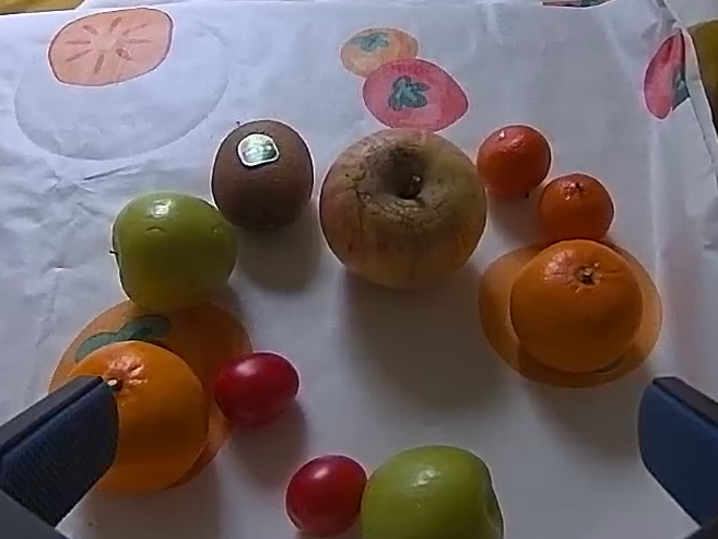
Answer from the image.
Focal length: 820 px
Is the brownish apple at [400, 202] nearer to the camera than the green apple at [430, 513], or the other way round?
The green apple
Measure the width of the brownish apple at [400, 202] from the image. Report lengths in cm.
7 cm
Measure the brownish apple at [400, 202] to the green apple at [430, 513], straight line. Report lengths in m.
0.13 m
